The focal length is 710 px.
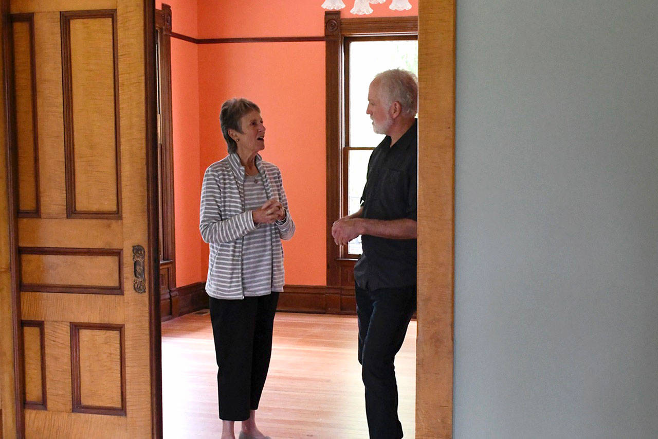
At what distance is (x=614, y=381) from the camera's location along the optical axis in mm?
2553

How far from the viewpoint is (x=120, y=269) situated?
10.7 feet

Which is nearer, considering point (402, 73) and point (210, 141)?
point (402, 73)

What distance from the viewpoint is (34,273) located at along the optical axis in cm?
338

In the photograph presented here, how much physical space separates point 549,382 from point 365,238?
1.13 meters

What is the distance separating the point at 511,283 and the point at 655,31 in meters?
1.02

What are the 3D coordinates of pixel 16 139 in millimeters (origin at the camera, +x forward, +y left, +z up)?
(3342, 1473, 378)

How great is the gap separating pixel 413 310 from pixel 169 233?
14.4ft

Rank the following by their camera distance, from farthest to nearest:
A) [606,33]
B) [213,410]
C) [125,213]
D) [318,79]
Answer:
[318,79], [213,410], [125,213], [606,33]

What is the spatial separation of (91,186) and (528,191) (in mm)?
1957

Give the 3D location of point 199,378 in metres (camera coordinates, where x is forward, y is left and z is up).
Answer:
(5.25, 0.96, -1.17)

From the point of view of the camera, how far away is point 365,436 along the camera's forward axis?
4.07 m

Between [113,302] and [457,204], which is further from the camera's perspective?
[113,302]

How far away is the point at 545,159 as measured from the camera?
2.57m

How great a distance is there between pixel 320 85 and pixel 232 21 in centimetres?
122

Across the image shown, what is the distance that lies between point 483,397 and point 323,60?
550 centimetres

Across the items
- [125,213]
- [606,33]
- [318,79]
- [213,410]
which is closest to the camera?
[606,33]

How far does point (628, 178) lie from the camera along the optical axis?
8.23 feet

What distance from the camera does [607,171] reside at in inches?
99.3

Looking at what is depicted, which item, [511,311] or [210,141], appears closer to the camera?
[511,311]

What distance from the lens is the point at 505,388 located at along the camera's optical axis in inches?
104

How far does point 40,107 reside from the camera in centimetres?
332

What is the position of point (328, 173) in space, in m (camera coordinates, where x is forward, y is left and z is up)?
(7.62, 0.01, 0.50)
